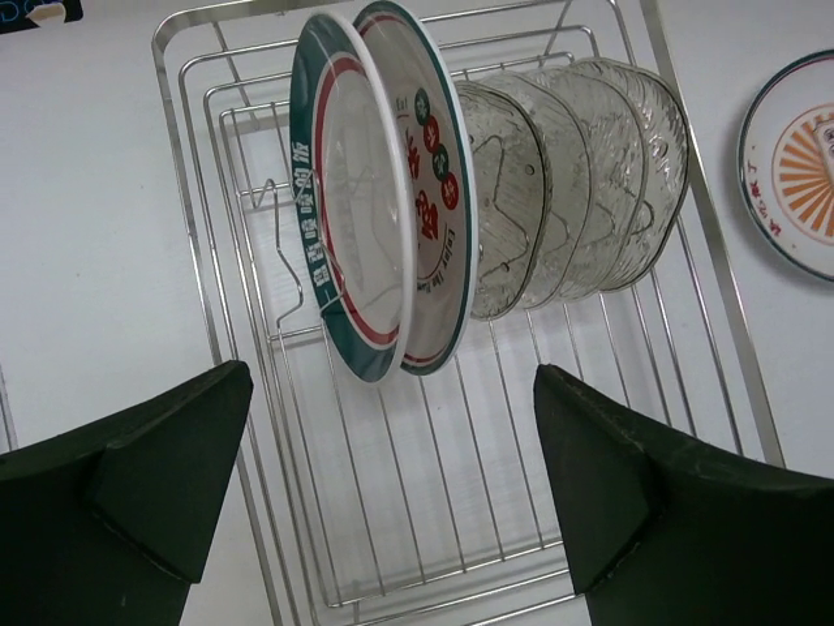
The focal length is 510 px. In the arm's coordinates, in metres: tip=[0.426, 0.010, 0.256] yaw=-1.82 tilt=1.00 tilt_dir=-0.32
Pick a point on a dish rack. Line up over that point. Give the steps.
Dish rack: at (400, 505)
Spot straight below the gripper: (377, 375)
Error right in the image ≈ 0.023 m
Error up in the image ≈ -0.097 m
Image right, in the arm's axes = (cos(yaw), sin(yaw)) = (cos(-1.82), sin(-1.82)) = (-0.247, -0.969)
Image up, in the arm's axes = (-sin(yaw), cos(yaw)) = (0.969, -0.247)
Move = error right × image right + error up × image up = 0.023 × (-0.247, -0.969) + (-0.097) × (0.969, -0.247) = (-0.100, 0.002) m
New position = tip + move = (0.426, 0.010) + (-0.100, 0.002) = (0.326, 0.012) m
Distance to move = √((-0.100)² + 0.002²) = 0.100 m
Already lined up (within 0.02 m)? 0.100 ≥ 0.02, so no
